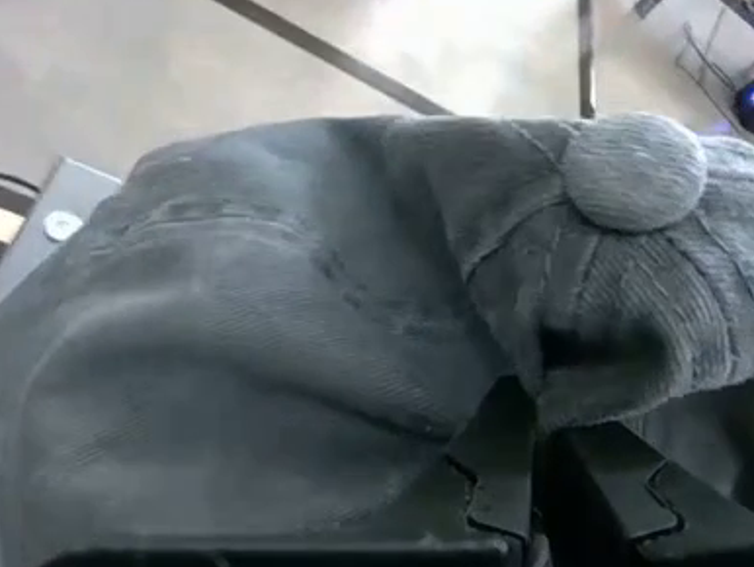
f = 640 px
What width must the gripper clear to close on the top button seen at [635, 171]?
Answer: 2.1 centimeters.
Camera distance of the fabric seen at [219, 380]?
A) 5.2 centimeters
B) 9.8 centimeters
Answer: B
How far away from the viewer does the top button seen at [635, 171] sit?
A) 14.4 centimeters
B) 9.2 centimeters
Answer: B
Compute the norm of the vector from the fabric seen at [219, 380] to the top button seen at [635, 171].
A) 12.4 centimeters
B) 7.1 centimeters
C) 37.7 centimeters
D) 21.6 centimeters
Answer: B
